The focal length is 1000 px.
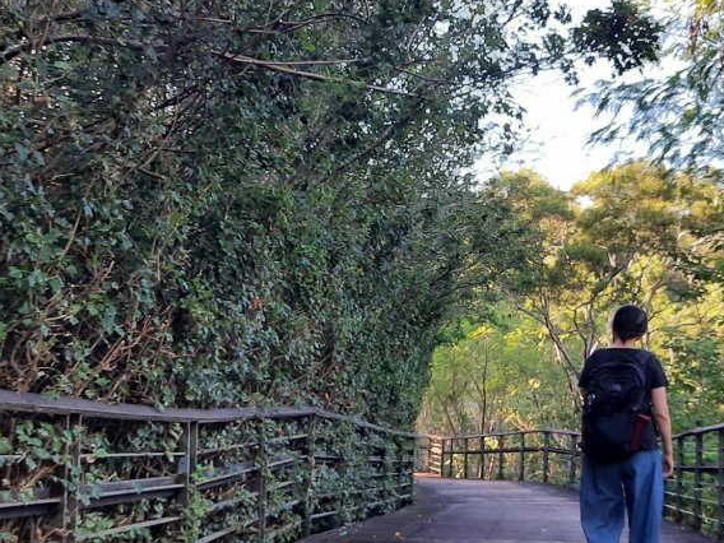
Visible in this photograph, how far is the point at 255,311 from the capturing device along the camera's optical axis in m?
6.88

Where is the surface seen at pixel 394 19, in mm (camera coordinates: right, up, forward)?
(199, 1508, 6055)

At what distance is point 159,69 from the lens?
4378mm

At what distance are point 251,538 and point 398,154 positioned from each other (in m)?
4.35

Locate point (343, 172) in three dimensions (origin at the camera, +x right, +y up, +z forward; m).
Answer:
(-0.15, 0.84, 8.65)

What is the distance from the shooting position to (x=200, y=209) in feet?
18.0

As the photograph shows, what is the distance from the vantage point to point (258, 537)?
21.5 ft

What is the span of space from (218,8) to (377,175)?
4.67m

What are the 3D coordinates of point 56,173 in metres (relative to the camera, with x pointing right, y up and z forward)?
(-1.22, 0.39, 4.17)

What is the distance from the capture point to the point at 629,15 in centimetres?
672

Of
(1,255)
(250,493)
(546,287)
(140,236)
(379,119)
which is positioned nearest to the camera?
(1,255)

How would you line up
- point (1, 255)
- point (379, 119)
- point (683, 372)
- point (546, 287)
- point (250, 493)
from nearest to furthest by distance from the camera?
point (1, 255) < point (250, 493) < point (379, 119) < point (683, 372) < point (546, 287)

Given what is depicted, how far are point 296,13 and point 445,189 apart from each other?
6810 millimetres

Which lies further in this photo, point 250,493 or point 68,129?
point 250,493

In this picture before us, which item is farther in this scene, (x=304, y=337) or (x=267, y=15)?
(x=304, y=337)

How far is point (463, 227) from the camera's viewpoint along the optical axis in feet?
44.3

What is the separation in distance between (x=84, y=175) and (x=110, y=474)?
1416 millimetres

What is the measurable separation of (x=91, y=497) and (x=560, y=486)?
668 inches

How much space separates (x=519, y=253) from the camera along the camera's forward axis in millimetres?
15724

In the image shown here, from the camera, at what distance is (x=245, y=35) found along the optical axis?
484cm

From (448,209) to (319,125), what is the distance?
16.5 feet

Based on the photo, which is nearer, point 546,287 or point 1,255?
point 1,255

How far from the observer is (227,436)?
613 centimetres
